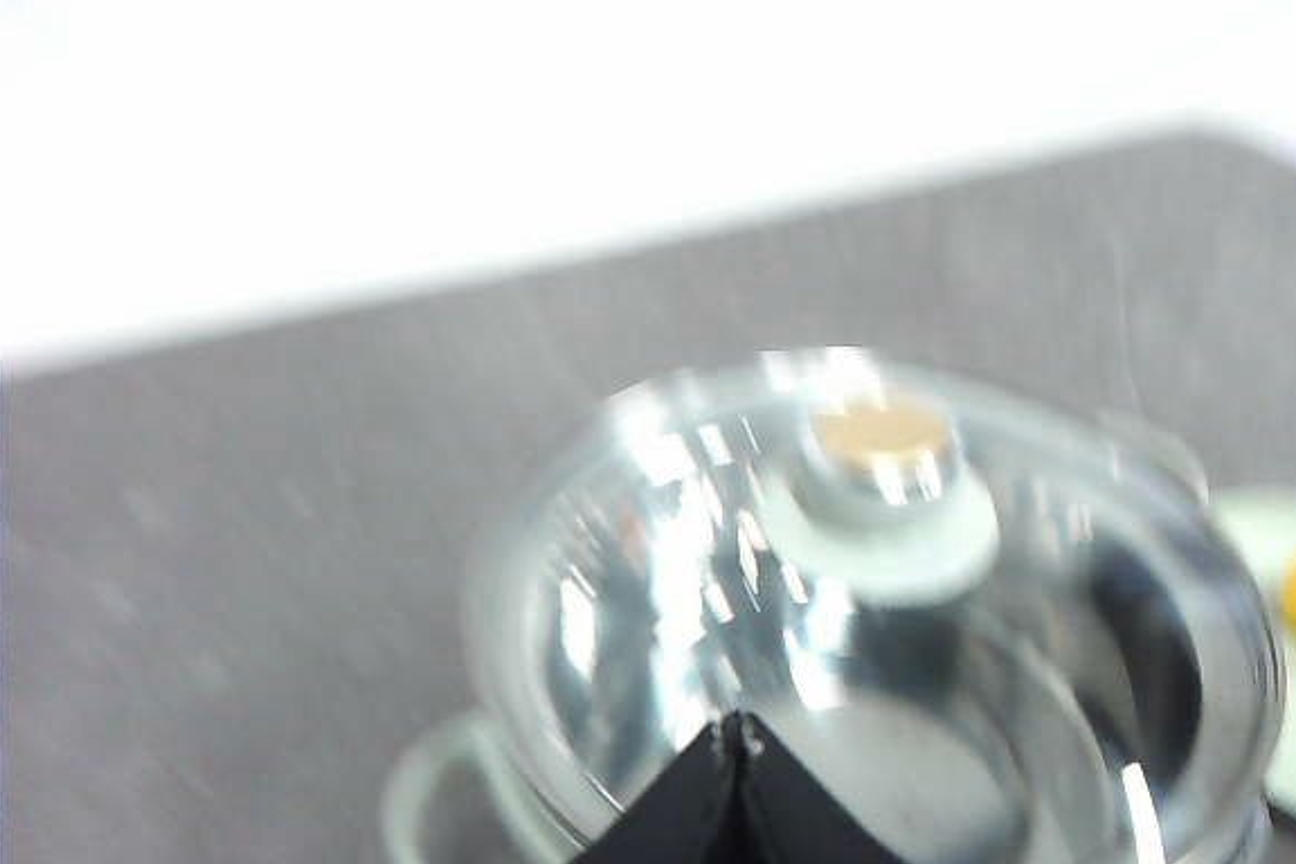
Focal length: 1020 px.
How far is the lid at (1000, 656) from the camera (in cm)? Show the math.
Real size ~ 24.2 cm
Endpoints: (493, 542), (1276, 718)
Size in pixels = sqrt((1276 - 493)**2 + (718 - 542)**2) = 803 px
Distance from the camera = focal length * real size / size in pixels = 1020 * 24.2 / 803 = 30.7 cm
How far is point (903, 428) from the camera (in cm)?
28.5
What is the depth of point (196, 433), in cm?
63.6
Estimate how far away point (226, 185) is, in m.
0.689
